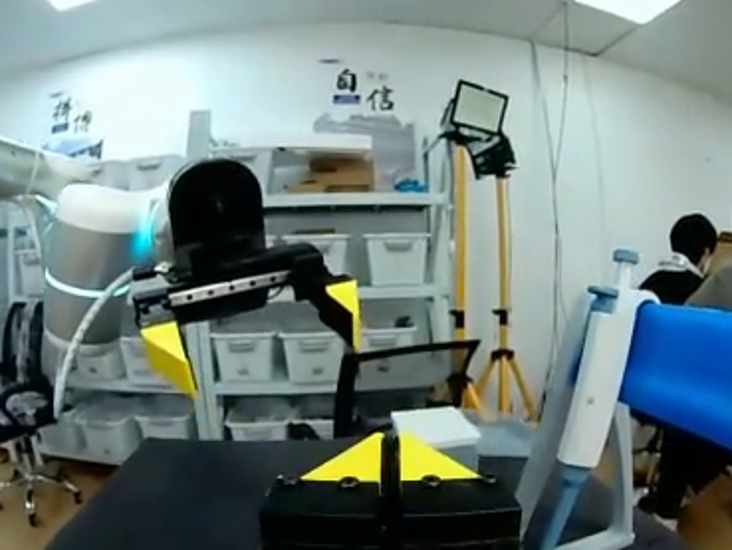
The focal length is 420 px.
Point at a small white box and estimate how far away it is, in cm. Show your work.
Location: (395, 253)
Opposite edges: (369, 259), (427, 259)
Span in pixels = 427 - 369 = 58 px
Real span ≈ 25.8 cm
Distance from the camera = focal length × real span / span in pixels = 420 × 25.8 / 58 = 186.8 cm
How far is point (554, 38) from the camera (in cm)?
243.2
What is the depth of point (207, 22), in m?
2.092
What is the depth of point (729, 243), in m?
2.634
